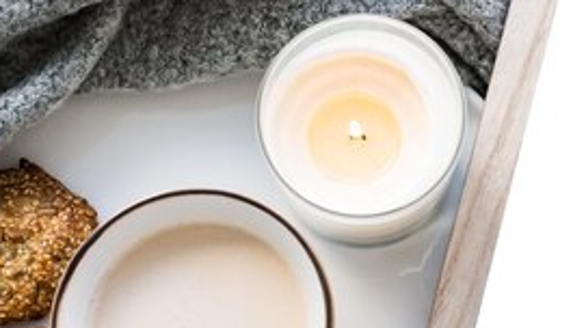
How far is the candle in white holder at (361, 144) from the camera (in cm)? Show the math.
Endpoints: (361, 14), (361, 245)
Actual size ~ 11.4 cm
Size in pixels = 245 - 14 = 231 px
Focal length ~ 1300 px
Distance = focal length * actual size / size in pixels = 1300 * 11.4 / 231 = 64.2 cm
